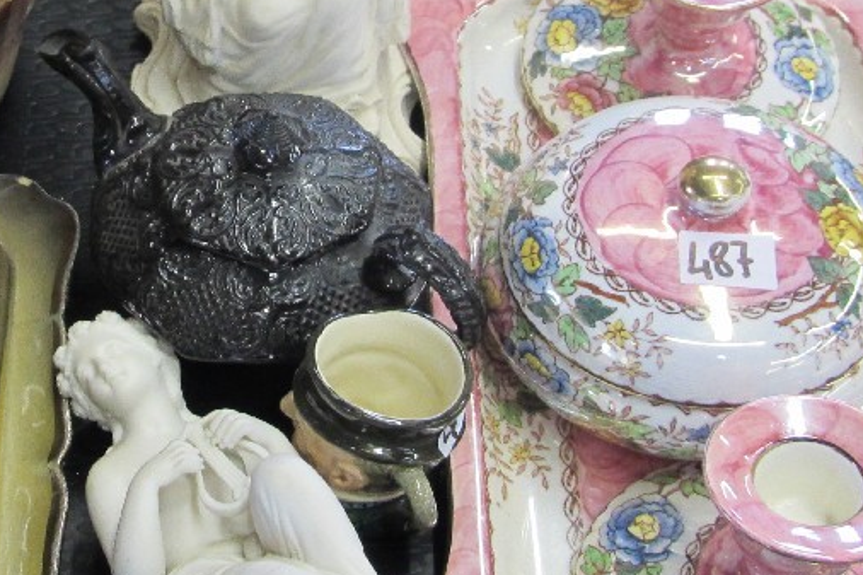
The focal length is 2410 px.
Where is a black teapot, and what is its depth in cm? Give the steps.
Position in the image: (253, 219)
Opposite edges: (40, 52), (483, 309)
Span in the image = sqrt((483 - 40)**2 + (309 - 52)**2) = 512 px
Physical span ~ 15.2 cm
Depth = focal length * physical span / span in the image = 2410 * 15.2 / 512 = 71.5 cm
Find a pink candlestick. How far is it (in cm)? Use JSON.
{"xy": [800, 519], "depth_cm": 65.7}
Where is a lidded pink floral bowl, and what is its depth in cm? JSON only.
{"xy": [696, 270], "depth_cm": 69.4}
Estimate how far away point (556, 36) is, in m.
0.81
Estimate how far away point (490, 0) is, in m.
0.84
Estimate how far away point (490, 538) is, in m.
0.71
